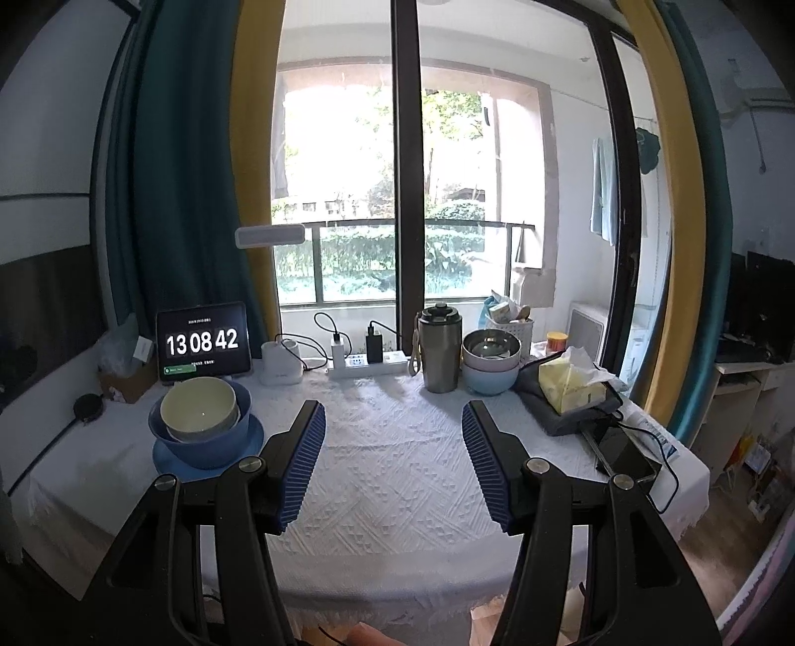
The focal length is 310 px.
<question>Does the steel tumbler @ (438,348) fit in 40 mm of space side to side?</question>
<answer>no</answer>
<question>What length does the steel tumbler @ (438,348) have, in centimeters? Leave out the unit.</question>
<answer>18.4</answer>
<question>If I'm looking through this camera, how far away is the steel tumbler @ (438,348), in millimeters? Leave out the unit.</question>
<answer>582</answer>
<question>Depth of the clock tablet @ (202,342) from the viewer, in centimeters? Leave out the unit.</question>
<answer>63.1</answer>
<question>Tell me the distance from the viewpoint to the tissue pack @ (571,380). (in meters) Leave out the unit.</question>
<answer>0.462</answer>
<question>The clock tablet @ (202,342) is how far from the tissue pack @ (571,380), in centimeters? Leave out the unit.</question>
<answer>78.9</answer>
